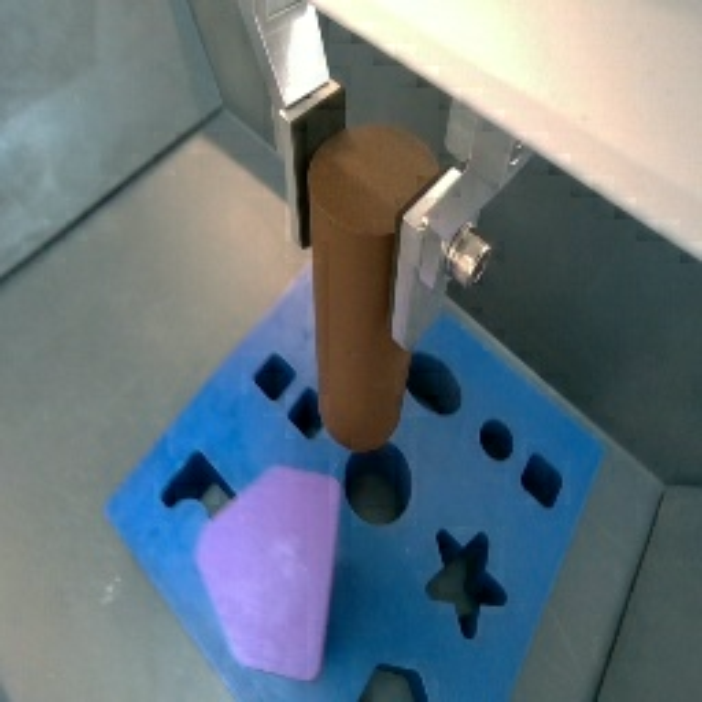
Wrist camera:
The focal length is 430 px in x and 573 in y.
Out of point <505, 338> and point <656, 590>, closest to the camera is point <656, 590>.
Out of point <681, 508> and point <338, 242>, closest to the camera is point <338, 242>.
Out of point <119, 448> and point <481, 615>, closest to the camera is point <481, 615>.
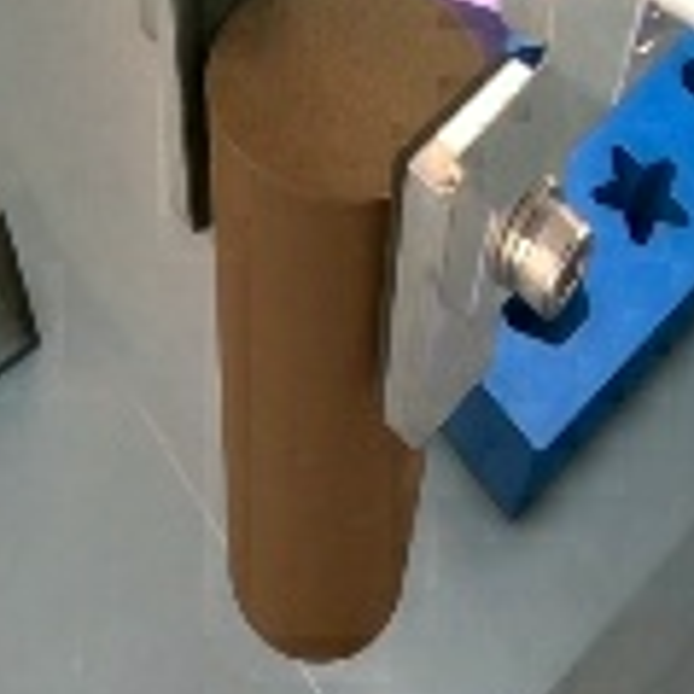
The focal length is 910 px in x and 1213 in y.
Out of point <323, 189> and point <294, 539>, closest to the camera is point <323, 189>.
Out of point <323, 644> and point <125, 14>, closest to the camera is point <323, 644>.
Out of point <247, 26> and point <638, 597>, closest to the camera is point <247, 26>.
